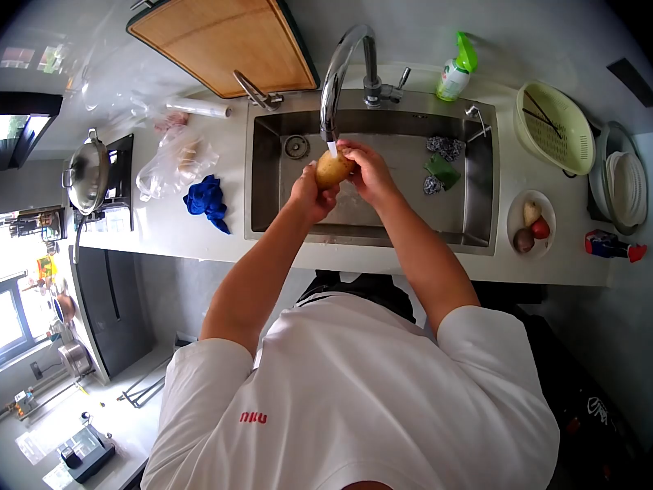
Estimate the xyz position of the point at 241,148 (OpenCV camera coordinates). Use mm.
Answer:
(-252, -292, 683)

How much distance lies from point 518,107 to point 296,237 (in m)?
0.641

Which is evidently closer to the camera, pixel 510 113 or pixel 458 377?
pixel 458 377

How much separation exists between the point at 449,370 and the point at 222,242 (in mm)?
718

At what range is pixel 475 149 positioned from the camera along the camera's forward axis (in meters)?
0.705

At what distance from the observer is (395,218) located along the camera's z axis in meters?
0.445

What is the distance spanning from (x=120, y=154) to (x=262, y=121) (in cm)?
64.8

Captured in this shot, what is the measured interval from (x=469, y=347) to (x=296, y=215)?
35.4 cm

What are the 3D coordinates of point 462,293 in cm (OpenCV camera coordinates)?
(20.8, 7.1, 33.6)

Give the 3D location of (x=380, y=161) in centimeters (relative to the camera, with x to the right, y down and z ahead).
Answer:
(10.6, -16.4, 46.8)

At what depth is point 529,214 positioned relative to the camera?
0.512 metres

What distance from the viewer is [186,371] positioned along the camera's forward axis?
253 mm

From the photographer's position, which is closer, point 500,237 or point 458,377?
point 458,377

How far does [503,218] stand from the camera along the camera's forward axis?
1.912ft

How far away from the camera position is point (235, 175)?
70.2 centimetres

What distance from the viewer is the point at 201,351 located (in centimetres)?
27.3

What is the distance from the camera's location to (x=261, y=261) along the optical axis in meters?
0.399

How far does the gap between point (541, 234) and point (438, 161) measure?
42.2 centimetres

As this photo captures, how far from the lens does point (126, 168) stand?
779 millimetres

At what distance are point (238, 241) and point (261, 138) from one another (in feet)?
1.349
